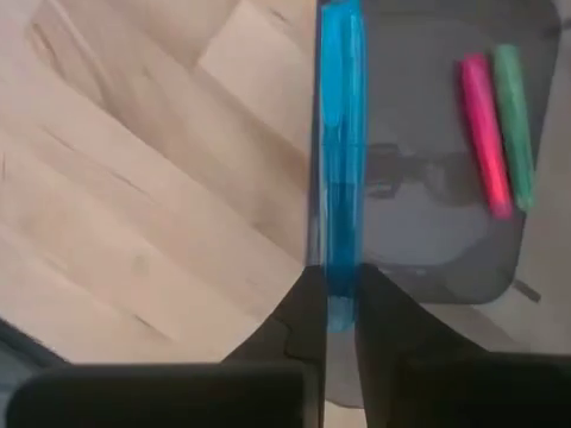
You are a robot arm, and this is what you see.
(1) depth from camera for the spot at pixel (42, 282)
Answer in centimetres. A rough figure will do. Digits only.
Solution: 24
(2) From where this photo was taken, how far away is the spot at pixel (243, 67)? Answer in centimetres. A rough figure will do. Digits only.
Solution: 21
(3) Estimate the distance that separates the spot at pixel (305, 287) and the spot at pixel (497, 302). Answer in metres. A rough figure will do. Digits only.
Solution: 0.20
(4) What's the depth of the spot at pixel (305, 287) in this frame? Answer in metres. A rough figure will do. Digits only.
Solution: 0.09
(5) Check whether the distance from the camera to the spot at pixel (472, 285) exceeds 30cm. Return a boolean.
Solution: False
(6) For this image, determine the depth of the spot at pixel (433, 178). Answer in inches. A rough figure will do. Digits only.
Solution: 9
